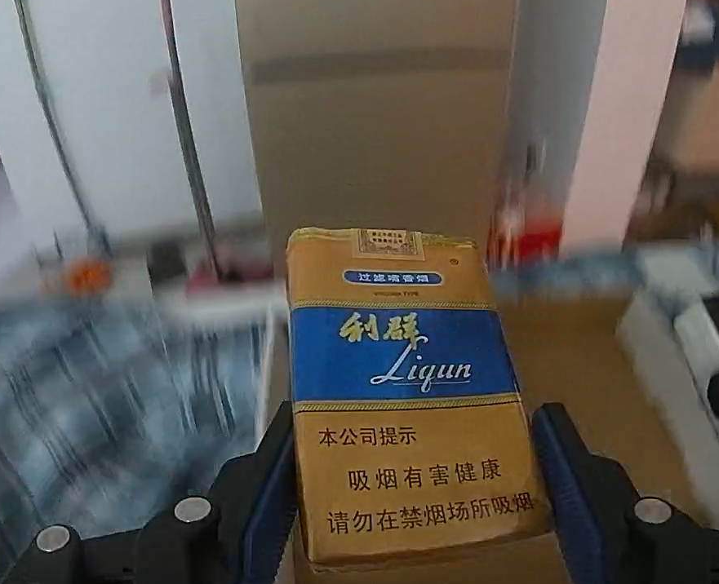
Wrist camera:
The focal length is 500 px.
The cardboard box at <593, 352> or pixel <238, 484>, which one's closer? pixel <238, 484>
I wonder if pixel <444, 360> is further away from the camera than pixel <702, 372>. no
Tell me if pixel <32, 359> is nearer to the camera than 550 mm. yes
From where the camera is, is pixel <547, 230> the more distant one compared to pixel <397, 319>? yes
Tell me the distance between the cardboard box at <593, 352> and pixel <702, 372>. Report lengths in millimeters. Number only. 185
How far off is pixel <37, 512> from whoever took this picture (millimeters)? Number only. 224
